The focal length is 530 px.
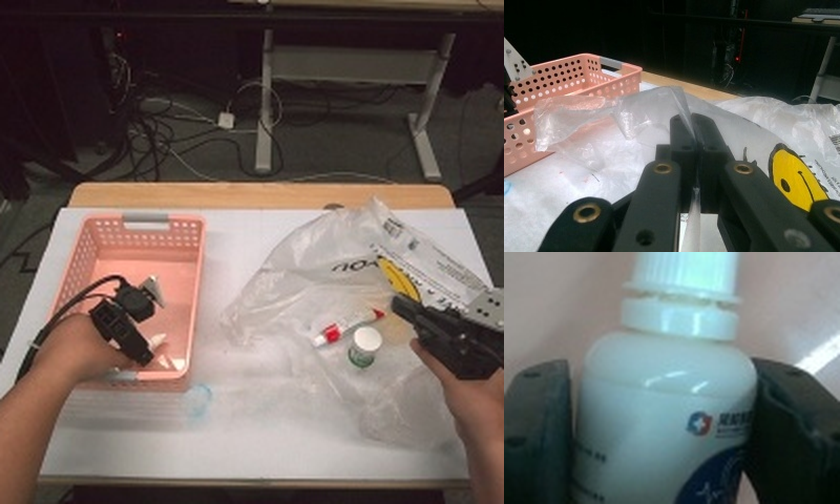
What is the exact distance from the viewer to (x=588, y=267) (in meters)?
0.106

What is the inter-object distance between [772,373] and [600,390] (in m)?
0.031

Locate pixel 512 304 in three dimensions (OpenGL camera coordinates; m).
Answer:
(-0.032, 0.014, -0.106)

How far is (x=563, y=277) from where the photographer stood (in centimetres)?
10.6

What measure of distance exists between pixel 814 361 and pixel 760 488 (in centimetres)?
3.4

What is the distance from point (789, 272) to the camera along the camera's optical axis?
0.361 ft

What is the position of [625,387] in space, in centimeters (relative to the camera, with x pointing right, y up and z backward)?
(-0.8, -0.2, -8.6)

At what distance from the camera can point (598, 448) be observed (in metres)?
0.090

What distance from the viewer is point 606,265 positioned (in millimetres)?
107

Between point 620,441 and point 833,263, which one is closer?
point 620,441

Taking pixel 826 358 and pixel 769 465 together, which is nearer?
pixel 769 465

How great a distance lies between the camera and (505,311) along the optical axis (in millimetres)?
106

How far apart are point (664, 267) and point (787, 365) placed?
3.6 cm

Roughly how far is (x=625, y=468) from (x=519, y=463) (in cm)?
2.1

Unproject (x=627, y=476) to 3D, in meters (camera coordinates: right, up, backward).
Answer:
(-0.008, -0.017, -0.088)

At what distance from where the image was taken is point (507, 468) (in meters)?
0.072

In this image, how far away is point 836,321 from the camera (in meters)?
0.113

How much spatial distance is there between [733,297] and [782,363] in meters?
0.027

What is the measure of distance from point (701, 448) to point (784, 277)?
42 millimetres

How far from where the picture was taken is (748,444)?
0.096 metres

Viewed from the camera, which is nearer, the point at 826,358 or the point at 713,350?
the point at 713,350
